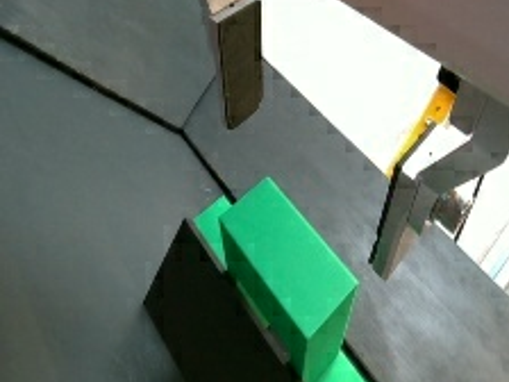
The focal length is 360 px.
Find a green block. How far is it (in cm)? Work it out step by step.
Position in the image: (296, 280)
Endpoints: (256, 303), (333, 251)
Span in the image = √((333 − 256)² + (303 − 251)²) = 93 px
Physical span ≈ 4.0 cm
Depth = focal length × physical span ÷ span in the image = 360 × 4.0 ÷ 93 = 15.5 cm
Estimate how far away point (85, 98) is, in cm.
36.9
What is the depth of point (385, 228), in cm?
11.5
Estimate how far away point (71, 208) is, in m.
0.227
